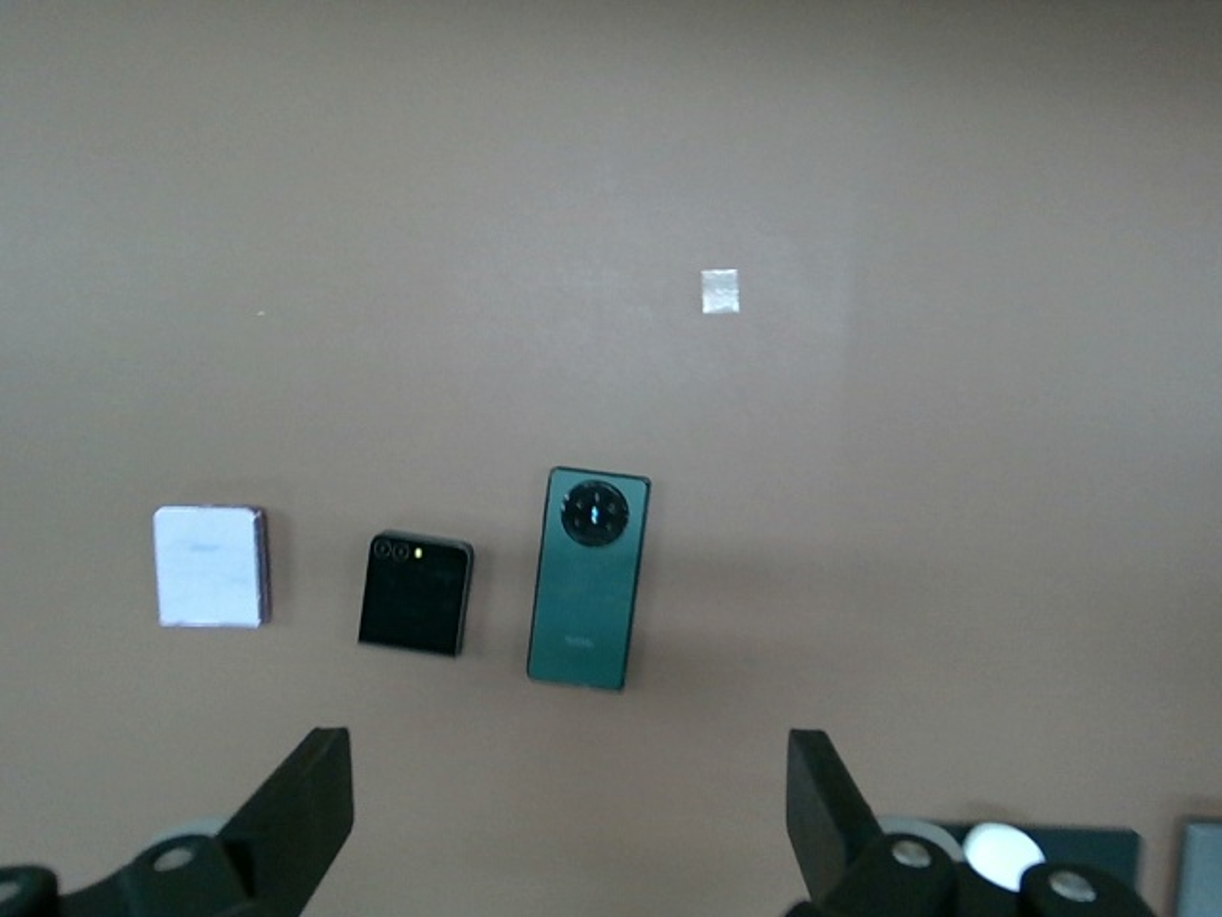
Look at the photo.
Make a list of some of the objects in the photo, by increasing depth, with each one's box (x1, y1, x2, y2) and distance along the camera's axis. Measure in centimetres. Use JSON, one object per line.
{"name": "silver tape square", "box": [701, 269, 739, 315], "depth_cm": 51.5}
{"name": "green smartphone", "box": [527, 466, 651, 690], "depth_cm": 52.2}
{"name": "black folded phone", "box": [359, 531, 474, 657], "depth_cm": 52.3}

